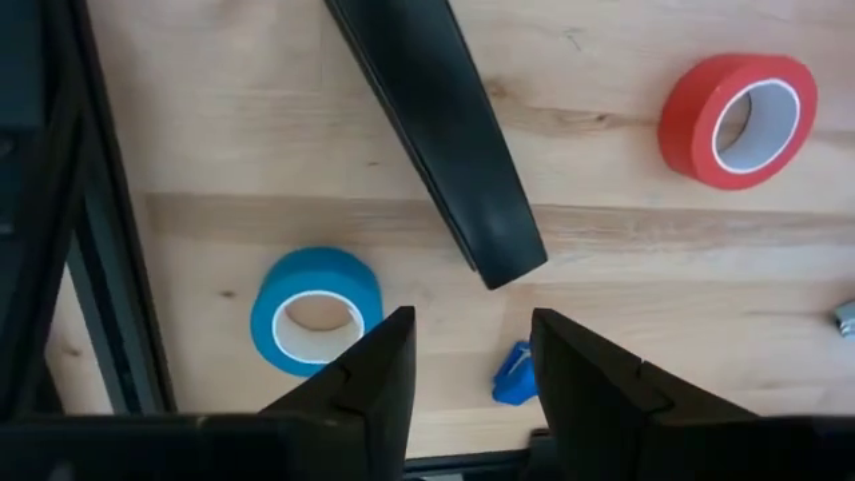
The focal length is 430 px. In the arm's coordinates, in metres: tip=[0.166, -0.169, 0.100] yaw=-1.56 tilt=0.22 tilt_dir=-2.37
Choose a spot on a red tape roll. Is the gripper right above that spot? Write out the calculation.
Red tape roll: at (770, 78)
Going straight down, the gripper lands at: (428, 203)
Offset right in the picture ≈ 0.152 m
Offset up in the picture ≈ 0.042 m
Picture right, in the arm's axes = (cos(yaw), sin(yaw)) = (cos(-1.56), sin(-1.56)) = (0.011, -1.000)
Picture up, in the arm's axes = (-sin(yaw), cos(yaw)) = (1.000, 0.011)
Move = offset right × picture right + offset up × picture up = 0.152 × (0.011, -1.000) + 0.042 × (1.000, 0.011) = (0.044, -0.152) m
Goal = tip + move = (0.166, -0.169) + (0.044, -0.152) = (0.210, -0.321) m
Distance to move = √(0.044² + (-0.152)²) = 0.158 m
Lined up (within 0.02 m)? 0.158 ≥ 0.02, so no
